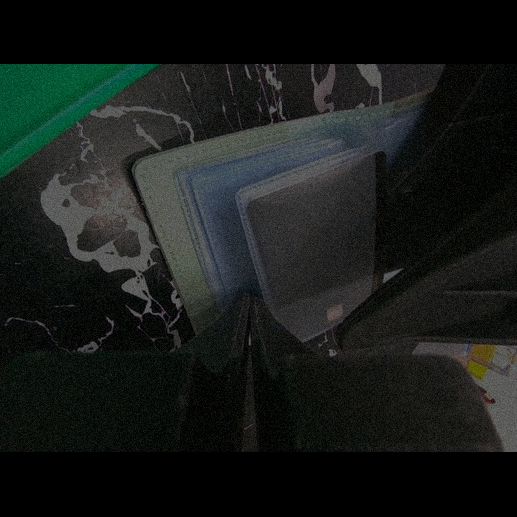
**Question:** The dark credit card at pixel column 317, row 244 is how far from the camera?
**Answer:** 13.4 cm

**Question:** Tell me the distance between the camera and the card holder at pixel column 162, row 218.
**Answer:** 11.5 cm

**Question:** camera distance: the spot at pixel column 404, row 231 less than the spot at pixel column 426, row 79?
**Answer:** yes

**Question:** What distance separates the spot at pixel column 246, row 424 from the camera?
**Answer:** 11.0 cm

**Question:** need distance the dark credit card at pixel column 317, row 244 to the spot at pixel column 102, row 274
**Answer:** 8.4 cm

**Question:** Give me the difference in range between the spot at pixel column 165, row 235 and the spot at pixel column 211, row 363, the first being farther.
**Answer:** 4.9 cm

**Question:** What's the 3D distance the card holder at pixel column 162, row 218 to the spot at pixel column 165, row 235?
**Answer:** 0.7 cm

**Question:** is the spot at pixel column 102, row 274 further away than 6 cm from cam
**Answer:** yes

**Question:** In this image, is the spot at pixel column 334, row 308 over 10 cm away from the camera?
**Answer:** yes

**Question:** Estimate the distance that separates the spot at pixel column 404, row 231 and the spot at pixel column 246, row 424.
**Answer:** 10.0 cm

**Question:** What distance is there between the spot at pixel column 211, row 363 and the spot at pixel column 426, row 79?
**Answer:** 26.1 cm

